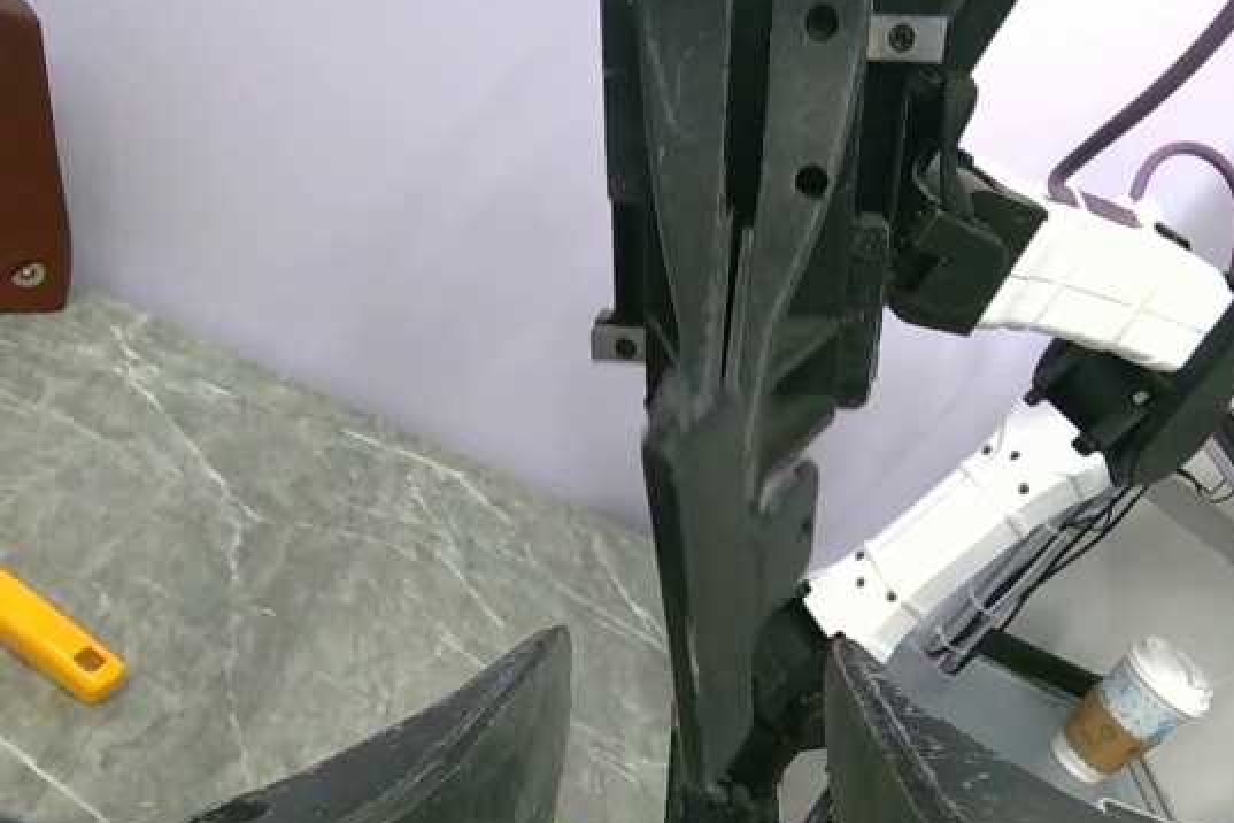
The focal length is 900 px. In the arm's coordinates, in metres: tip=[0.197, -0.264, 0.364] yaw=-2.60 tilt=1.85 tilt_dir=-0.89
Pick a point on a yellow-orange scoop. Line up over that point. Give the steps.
Yellow-orange scoop: at (37, 633)
Spot straight below the gripper: below the image
Gap right in the image ≈ -0.223 m
Gap up in the image ≈ 0.227 m
Image right, in the arm's axes = (cos(yaw), sin(yaw)) = (cos(-2.60), sin(-2.60)) = (-0.857, -0.516)
Image up, in the arm's axes = (-sin(yaw), cos(yaw)) = (0.516, -0.857)
Move = gap right × image right + gap up × image up = -0.223 × (-0.857, -0.516) + 0.227 × (0.516, -0.857) = (0.308, -0.079) m
New position = tip + move = (0.197, -0.264) + (0.308, -0.079) = (0.505, -0.343) m
Length of the move = √(0.308² + (-0.079)²) = 0.318 m
Lined up before the move (within 0.02 m)? 0.318 ≥ 0.02, so no
